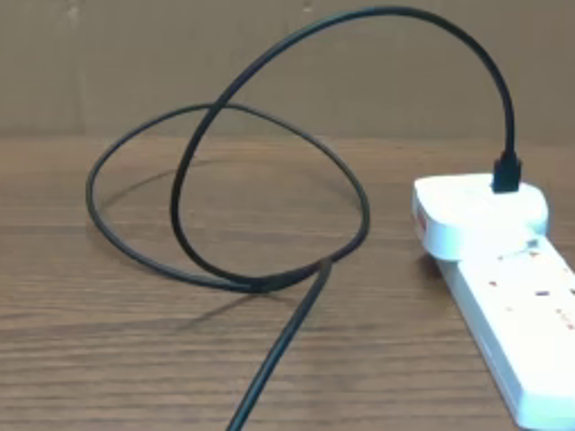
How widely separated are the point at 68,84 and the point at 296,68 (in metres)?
0.20

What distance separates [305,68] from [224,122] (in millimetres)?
84

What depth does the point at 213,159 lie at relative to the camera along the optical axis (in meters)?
0.59

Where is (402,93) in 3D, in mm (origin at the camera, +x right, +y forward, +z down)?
(95, 620, -103)

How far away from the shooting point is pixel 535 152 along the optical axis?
611 millimetres

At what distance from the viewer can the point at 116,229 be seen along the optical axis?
494mm

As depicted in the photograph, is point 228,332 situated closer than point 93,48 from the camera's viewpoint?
Yes

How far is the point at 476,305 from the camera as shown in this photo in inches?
15.56

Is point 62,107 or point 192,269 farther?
point 62,107

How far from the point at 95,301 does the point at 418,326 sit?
0.599 feet

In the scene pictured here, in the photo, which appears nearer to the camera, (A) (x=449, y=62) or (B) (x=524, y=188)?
(B) (x=524, y=188)

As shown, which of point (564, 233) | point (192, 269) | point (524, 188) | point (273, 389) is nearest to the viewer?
point (273, 389)

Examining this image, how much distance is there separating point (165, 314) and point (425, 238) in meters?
0.15

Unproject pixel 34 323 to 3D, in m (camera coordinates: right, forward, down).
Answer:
(-0.142, 0.404, 0.061)

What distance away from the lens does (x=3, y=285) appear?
1.420 ft

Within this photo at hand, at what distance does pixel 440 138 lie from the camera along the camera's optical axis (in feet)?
2.07

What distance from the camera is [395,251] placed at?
1.563ft

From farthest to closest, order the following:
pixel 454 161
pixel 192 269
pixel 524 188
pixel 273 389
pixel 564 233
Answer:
pixel 454 161 → pixel 564 233 → pixel 192 269 → pixel 524 188 → pixel 273 389

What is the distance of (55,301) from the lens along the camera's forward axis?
16.58 inches

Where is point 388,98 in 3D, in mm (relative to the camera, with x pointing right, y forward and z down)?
(84, 621, -99)

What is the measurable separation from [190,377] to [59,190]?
0.23 m

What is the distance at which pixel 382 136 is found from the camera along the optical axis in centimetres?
63.6

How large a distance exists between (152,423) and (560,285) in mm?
223
